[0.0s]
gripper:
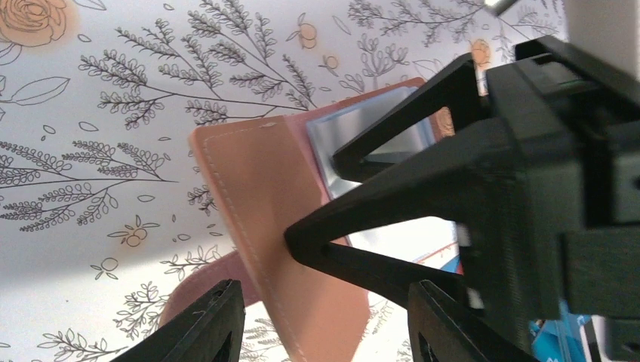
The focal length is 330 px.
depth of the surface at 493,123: 7.4cm
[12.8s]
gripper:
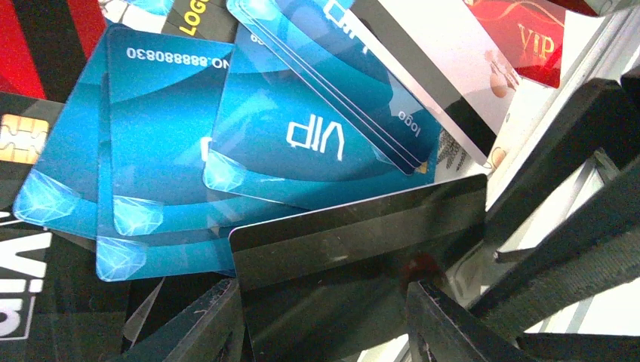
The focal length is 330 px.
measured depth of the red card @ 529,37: 16.2cm
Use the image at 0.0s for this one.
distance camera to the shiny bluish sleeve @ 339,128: 18.0cm
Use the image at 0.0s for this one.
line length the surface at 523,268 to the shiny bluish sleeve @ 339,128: 12.3cm
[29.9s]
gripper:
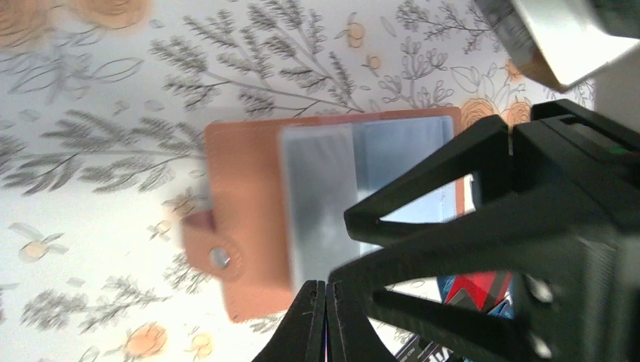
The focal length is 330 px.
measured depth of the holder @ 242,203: 16.3cm
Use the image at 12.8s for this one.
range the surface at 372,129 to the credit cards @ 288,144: 3.3cm
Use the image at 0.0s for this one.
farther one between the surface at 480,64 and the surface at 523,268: the surface at 480,64
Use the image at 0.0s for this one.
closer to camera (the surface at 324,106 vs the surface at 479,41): the surface at 324,106
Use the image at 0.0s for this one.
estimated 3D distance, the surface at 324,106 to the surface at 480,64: 12.6cm
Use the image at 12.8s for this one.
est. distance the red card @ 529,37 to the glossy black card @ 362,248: 14.3cm
